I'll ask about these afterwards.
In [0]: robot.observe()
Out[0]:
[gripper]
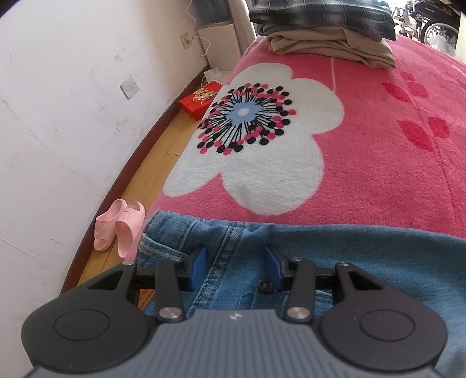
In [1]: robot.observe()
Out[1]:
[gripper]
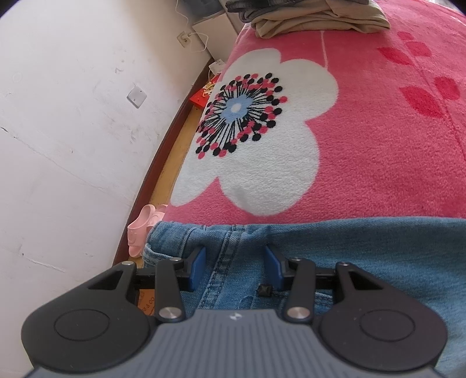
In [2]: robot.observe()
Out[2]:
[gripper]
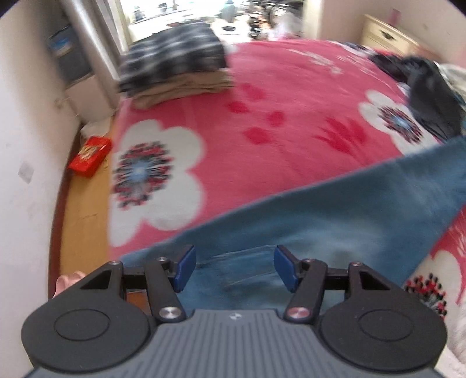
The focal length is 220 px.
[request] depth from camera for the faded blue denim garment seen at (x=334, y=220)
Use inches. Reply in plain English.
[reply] From where the picture was taken, the faded blue denim garment seen at (x=334, y=220) is about 11 in away.
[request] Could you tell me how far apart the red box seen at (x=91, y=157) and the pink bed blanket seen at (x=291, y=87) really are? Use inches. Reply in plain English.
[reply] As the crow flies, the red box seen at (x=91, y=157) to the pink bed blanket seen at (x=291, y=87) is 43 in.
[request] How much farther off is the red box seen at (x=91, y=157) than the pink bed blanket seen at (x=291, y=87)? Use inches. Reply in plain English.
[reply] The depth gap between the pink bed blanket seen at (x=291, y=87) and the farther red box seen at (x=91, y=157) is 22 in.
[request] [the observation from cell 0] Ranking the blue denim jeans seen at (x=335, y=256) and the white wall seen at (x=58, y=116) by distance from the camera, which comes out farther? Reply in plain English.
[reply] Of the blue denim jeans seen at (x=335, y=256) and the white wall seen at (x=58, y=116), the one with the larger depth is the white wall.
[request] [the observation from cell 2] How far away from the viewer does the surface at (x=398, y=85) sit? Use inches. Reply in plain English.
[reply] Judging by eye, the surface at (x=398, y=85) is 19 in from the camera.
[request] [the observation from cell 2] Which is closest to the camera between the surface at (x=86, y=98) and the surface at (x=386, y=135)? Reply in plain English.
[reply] Of the surface at (x=86, y=98) and the surface at (x=386, y=135), the shallower in depth is the surface at (x=386, y=135).
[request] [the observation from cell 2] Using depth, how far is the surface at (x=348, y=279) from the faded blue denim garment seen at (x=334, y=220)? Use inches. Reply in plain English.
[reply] The actual distance between the surface at (x=348, y=279) and the faded blue denim garment seen at (x=334, y=220) is close to 8 in.
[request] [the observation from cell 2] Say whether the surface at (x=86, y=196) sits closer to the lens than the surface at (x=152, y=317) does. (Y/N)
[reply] N
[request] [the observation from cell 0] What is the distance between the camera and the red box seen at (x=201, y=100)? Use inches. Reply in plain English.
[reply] From where the picture was taken, the red box seen at (x=201, y=100) is about 43 in away.
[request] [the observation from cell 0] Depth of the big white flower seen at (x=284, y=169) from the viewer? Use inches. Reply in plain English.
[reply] The big white flower seen at (x=284, y=169) appears at a camera distance of 8 in.
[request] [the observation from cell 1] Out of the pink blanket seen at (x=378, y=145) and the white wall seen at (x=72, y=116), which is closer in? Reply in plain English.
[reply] Of the pink blanket seen at (x=378, y=145) and the white wall seen at (x=72, y=116), the lower depth value goes to the pink blanket.
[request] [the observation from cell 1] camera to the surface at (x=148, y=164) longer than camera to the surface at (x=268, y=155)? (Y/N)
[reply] Y
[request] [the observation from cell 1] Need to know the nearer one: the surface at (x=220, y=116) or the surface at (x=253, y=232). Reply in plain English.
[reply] Of the surface at (x=220, y=116) and the surface at (x=253, y=232), nearest the camera position is the surface at (x=253, y=232).
